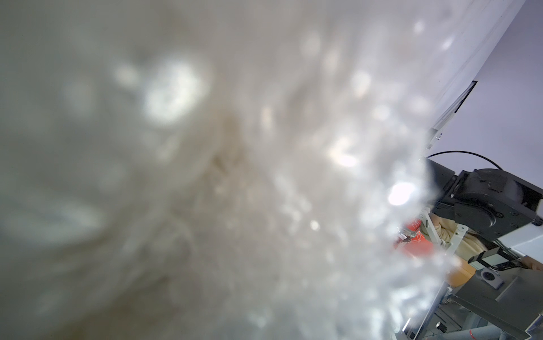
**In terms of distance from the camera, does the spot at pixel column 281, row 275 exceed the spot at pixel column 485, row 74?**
no

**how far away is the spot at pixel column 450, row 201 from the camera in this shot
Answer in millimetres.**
315

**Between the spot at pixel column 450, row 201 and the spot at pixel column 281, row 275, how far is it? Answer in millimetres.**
368

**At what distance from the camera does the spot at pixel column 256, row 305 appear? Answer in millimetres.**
83

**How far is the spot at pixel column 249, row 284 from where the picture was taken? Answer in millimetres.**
83

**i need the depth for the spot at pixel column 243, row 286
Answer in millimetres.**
77

